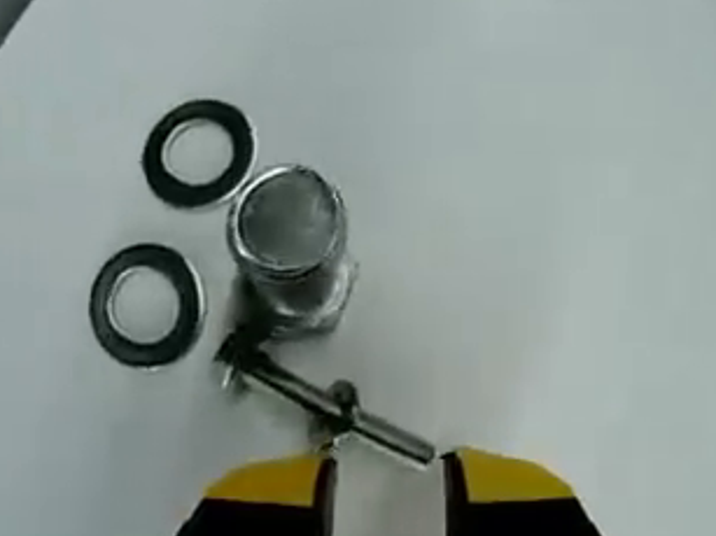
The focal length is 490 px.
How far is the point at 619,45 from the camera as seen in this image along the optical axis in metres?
0.172

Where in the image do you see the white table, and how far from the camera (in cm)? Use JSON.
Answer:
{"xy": [637, 189], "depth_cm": 15.9}

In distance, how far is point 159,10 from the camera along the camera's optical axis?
0.154 metres

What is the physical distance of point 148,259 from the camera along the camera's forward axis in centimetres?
13.6

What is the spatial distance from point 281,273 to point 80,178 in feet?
0.351

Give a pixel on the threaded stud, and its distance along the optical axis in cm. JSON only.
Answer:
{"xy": [332, 402], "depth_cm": 13.3}

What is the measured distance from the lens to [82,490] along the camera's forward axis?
0.404 ft

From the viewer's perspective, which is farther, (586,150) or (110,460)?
(586,150)

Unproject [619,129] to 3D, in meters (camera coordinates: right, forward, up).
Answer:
(0.099, 0.163, 0.051)

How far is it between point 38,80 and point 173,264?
94 mm

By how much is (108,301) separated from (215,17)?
10.5cm

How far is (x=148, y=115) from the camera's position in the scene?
0.146 m

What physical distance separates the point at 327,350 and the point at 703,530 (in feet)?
0.538

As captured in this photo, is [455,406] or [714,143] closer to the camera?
[455,406]

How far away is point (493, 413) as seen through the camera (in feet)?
0.458

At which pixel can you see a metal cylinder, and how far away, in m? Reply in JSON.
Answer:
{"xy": [288, 245], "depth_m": 0.073}

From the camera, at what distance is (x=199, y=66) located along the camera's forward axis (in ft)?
0.496

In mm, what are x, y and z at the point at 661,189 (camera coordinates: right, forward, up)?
(114, 160, 28)

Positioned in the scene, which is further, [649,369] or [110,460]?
[649,369]

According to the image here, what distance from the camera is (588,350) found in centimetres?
14.6
